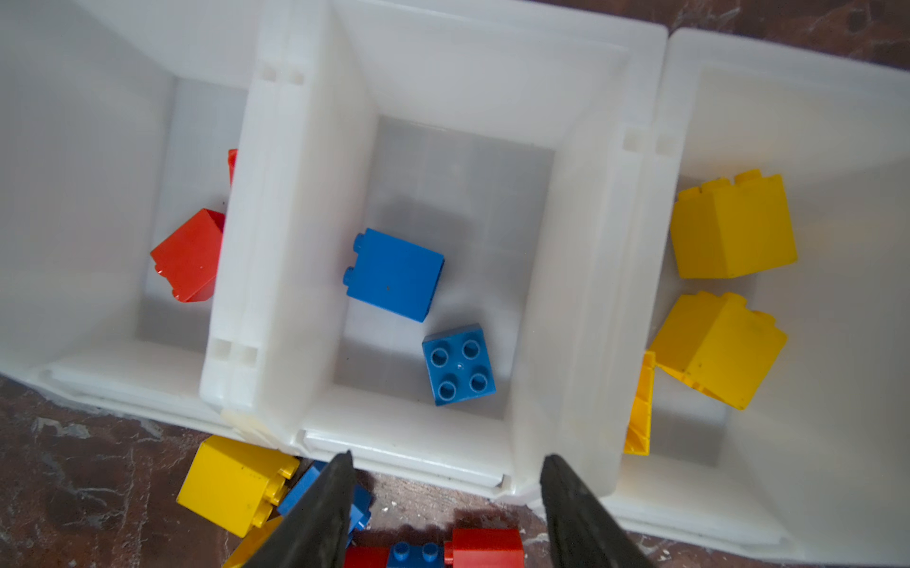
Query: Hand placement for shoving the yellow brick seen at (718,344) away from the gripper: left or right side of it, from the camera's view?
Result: Left.
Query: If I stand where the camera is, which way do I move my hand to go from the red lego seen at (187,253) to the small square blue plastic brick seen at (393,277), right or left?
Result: Right.
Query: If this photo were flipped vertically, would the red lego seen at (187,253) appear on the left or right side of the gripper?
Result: Left.
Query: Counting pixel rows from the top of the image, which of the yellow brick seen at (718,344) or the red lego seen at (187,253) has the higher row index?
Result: The yellow brick.
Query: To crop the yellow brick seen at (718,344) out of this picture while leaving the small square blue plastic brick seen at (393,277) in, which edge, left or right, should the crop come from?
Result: Right.
